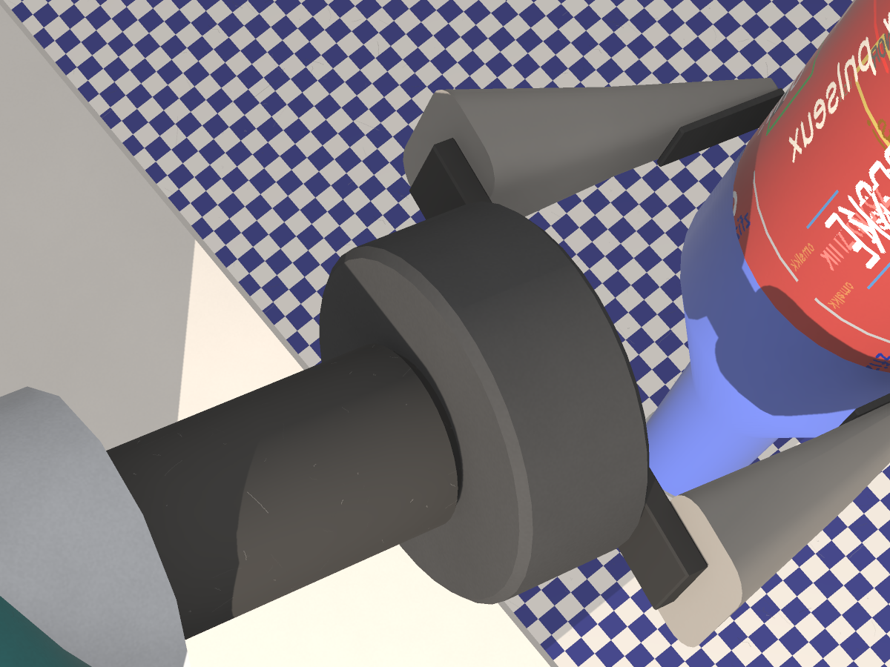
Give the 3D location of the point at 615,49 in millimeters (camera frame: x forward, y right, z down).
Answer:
(1758, 109, -181)

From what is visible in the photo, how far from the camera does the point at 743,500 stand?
23.35 inches

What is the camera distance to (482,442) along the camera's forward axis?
573mm

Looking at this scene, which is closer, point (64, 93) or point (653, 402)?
point (64, 93)

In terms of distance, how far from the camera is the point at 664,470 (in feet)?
2.484

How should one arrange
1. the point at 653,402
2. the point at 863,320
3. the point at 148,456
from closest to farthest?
the point at 148,456
the point at 863,320
the point at 653,402

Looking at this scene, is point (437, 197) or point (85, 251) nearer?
point (437, 197)

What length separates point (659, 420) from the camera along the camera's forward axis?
75.1cm

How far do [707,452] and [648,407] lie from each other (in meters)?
0.946

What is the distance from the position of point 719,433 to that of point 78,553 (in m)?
0.247

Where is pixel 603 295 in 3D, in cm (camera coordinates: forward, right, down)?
(170.7, 9.8, -2.4)

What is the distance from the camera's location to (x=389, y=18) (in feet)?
5.855

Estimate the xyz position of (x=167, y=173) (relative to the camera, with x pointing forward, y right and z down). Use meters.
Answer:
(1.770, -0.178, -0.102)

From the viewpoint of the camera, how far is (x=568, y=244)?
1721 mm

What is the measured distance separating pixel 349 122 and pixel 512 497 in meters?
1.209

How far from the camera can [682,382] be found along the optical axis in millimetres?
735

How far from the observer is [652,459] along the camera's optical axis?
0.760 m

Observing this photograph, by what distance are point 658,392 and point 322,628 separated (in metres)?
0.846

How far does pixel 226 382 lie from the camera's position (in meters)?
0.885

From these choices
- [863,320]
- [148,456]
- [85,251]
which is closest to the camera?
[148,456]

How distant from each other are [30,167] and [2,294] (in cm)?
4.5

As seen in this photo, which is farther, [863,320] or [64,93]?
[64,93]

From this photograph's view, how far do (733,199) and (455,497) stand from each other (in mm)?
112
